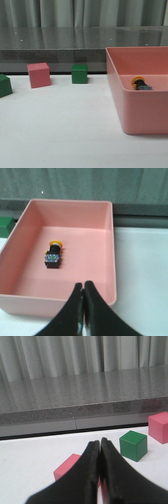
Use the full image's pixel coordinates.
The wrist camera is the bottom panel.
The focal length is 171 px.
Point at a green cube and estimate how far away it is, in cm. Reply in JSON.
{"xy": [133, 445], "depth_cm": 39.2}
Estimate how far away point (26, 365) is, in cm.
113.0
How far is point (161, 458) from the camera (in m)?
0.408
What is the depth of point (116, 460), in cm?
9.0
